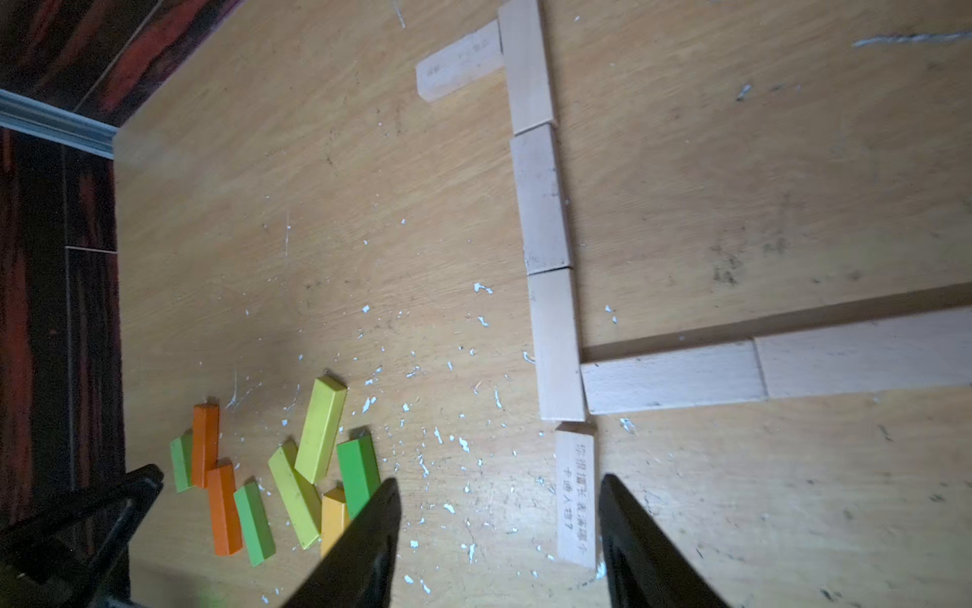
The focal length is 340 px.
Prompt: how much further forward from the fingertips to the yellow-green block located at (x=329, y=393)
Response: About 17.8 cm.

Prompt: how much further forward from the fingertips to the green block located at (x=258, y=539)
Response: About 14.9 cm.

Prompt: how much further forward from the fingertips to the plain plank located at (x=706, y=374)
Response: About 8.3 cm.

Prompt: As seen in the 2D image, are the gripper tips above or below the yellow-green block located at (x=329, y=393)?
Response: In the 2D image, the gripper tips are below the yellow-green block located at (x=329, y=393).

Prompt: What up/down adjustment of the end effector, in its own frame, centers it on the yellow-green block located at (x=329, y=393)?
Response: The TCP, moving up or down in the tool frame to center on the yellow-green block located at (x=329, y=393), needs to go 11.9 cm down.

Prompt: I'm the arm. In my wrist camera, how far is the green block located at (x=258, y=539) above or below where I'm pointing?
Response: The green block located at (x=258, y=539) is 27.6 cm down.

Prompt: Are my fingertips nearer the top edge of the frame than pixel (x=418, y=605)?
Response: Yes.

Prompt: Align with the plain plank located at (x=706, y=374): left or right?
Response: The answer is right.

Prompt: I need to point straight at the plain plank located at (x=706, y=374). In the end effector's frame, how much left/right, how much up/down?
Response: To center the plain plank located at (x=706, y=374) on the tool axis, the gripper moves 11.3 cm right and 2.4 cm down.

